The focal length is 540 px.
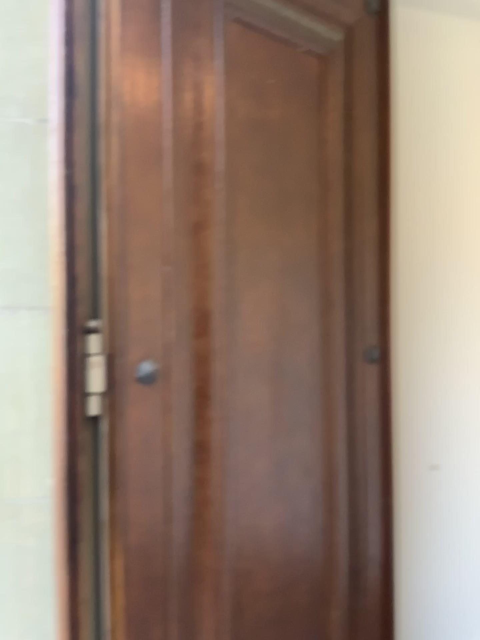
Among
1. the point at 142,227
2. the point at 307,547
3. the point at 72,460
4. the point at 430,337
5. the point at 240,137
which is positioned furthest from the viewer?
the point at 430,337

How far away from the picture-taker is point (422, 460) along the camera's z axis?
234cm

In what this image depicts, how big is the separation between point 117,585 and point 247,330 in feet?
2.47

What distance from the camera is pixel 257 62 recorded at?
1.65 m

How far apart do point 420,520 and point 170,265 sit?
1.66 m

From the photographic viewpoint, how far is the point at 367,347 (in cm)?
199

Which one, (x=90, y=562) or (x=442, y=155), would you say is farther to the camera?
(x=442, y=155)

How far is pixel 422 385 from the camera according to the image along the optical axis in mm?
2342

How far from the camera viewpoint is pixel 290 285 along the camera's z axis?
1.74m

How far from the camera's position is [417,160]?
2.33m

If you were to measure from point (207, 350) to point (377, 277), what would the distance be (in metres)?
0.84

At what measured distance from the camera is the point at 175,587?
1.44 metres

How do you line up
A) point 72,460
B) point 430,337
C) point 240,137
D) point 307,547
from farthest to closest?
point 430,337
point 307,547
point 240,137
point 72,460

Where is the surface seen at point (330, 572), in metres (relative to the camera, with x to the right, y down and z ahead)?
(0.31, 0.88, 1.85)

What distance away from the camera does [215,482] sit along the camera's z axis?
1514 mm

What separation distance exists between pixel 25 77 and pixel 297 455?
1.36m

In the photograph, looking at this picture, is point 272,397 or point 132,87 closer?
point 132,87

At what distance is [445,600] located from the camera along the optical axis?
2.36 meters

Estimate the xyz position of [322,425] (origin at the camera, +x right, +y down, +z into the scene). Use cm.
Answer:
(28, 37, 181)

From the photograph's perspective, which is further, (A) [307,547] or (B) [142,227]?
(A) [307,547]

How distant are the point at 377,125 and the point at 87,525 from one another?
1667 millimetres

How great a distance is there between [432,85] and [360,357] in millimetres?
1275

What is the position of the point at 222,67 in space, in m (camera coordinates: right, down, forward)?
(-0.05, -0.70, 1.55)
